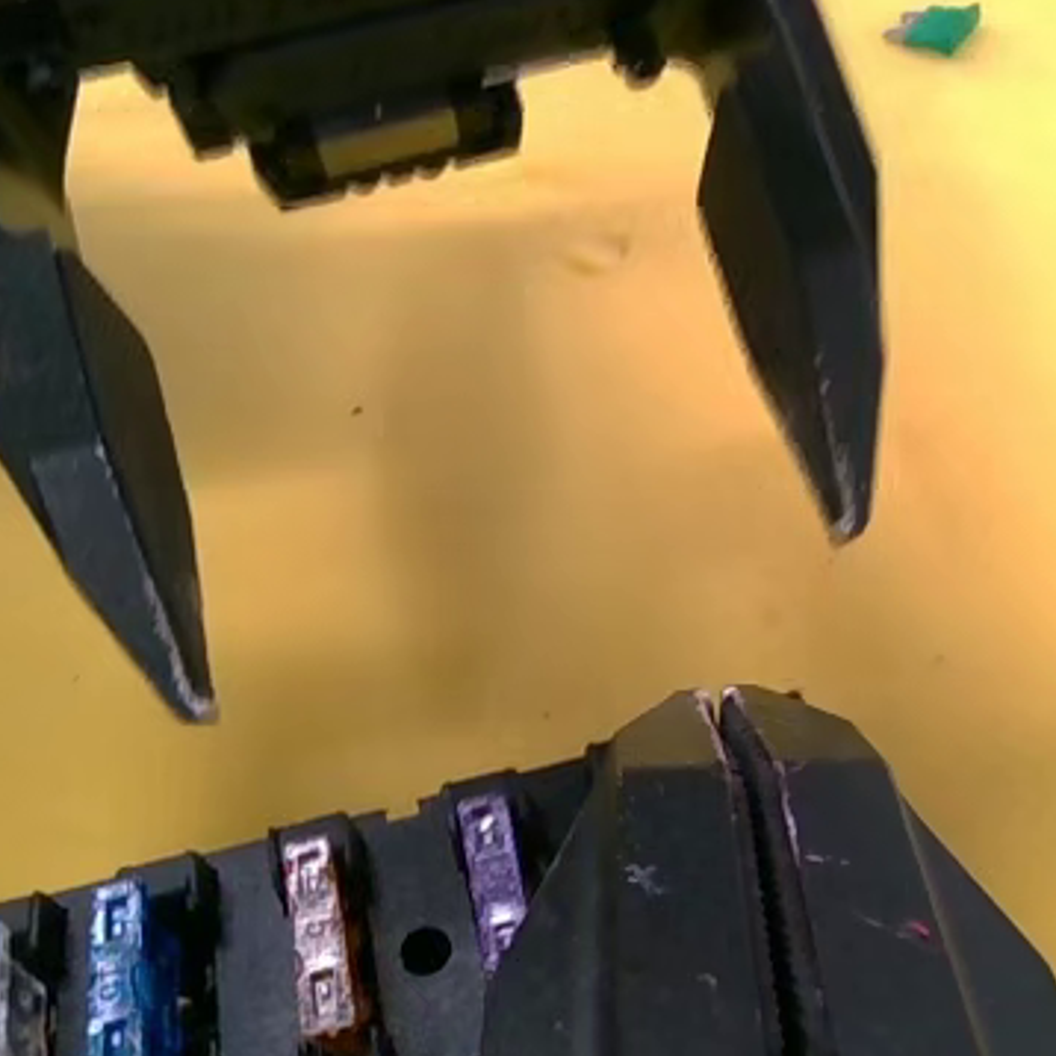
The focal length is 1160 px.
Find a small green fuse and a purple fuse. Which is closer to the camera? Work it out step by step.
Small green fuse: pixel (942, 28), depth: about 26.2 cm
Purple fuse: pixel (494, 874), depth: about 10.8 cm
Depths: 10.8 < 26.2
Closer to the camera: purple fuse
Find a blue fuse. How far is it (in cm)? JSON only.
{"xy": [134, 1042], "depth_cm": 9.8}
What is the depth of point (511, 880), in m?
0.11
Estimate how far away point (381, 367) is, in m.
0.20
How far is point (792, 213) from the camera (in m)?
0.13
